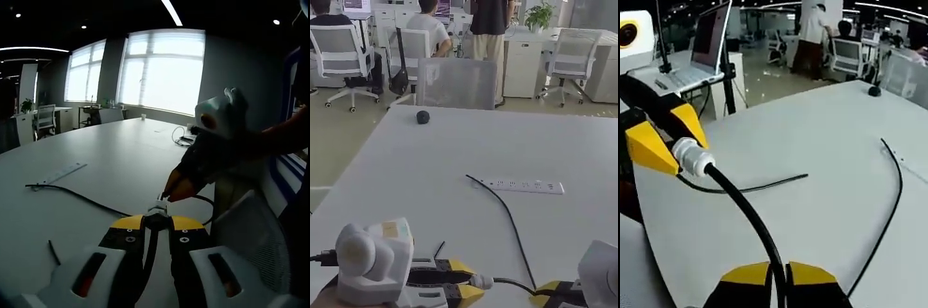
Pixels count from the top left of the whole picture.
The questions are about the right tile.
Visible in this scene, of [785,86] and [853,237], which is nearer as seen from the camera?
[853,237]

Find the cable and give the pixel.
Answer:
(748,216)

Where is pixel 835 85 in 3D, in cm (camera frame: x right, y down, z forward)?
(31.5, -35.9, 95.2)

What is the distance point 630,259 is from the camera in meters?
0.237

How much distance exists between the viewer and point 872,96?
2.813ft

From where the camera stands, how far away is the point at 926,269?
22.7 cm

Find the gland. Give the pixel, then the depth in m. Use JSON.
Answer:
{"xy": [691, 158], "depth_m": 0.118}

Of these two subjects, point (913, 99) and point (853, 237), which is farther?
point (913, 99)

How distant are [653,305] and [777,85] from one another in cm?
323.7

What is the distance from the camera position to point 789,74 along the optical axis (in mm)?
3658

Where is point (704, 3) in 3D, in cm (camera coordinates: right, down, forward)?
(-186.7, -414.2, 401.8)

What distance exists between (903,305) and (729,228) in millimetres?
326

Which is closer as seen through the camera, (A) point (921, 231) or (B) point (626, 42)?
(B) point (626, 42)

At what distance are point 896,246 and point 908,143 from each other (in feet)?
1.288

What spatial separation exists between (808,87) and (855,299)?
3.102 meters

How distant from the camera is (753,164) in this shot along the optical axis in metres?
0.460

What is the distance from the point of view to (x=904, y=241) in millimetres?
284

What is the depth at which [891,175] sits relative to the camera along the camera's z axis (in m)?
0.421

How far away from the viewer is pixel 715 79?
1.817ft
